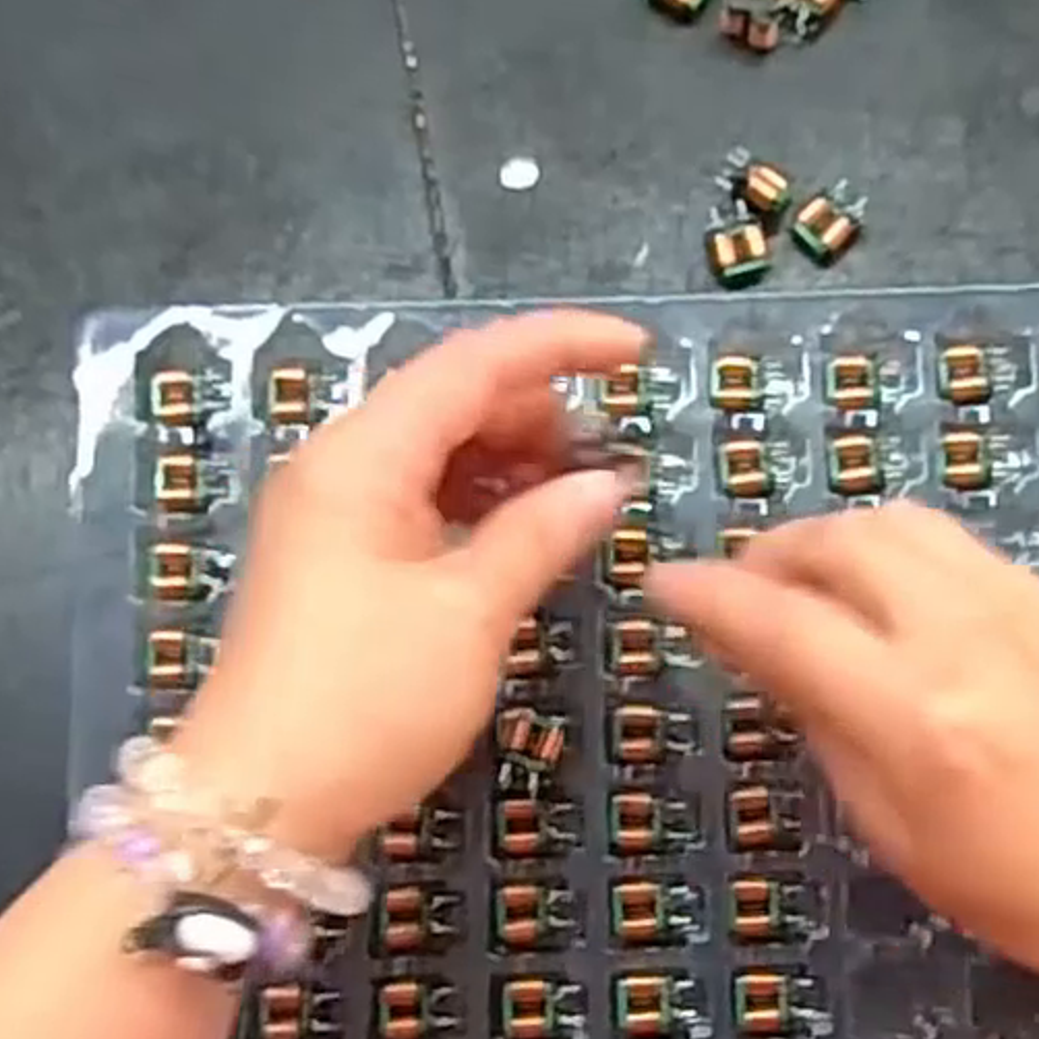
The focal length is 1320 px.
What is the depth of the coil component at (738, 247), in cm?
37.6
